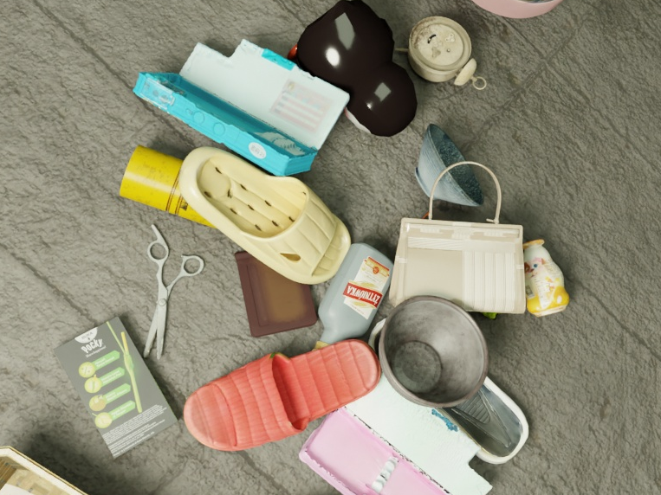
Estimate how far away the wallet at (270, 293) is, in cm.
105.1
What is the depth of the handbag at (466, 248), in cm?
106.1
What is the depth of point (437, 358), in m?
0.971
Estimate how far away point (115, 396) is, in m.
0.944
